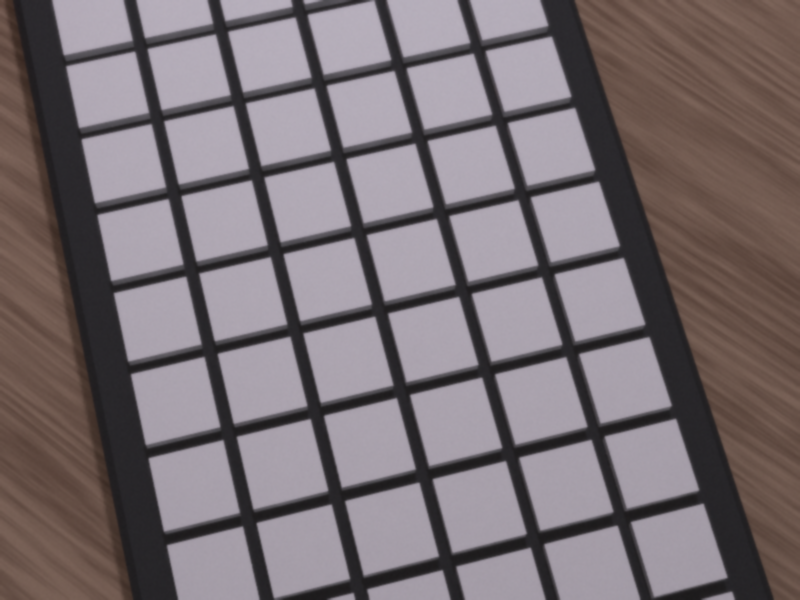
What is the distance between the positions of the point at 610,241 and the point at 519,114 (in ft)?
0.124

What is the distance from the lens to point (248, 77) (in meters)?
0.357

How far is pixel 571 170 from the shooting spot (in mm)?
352

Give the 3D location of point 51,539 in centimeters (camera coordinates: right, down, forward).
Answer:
(-7.6, 5.2, 33.8)

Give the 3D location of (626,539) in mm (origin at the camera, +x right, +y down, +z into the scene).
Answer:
(48, 51, 327)

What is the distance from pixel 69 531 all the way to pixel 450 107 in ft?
0.419

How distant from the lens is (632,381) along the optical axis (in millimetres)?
336

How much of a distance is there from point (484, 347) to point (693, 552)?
62 mm

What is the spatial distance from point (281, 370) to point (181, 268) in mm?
33

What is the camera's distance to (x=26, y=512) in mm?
340

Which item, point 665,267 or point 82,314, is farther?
point 665,267

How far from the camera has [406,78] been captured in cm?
36.1

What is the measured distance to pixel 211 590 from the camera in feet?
1.045

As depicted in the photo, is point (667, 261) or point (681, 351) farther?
point (667, 261)

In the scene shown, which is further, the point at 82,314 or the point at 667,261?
the point at 667,261

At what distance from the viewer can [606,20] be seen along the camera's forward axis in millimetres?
384

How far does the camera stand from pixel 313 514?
32.4 cm

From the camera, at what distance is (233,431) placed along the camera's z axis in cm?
33.3

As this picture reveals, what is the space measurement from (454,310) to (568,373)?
2.8 cm

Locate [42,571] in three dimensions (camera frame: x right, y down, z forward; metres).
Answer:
(-0.077, 0.059, 0.336)

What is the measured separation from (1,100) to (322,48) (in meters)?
0.079
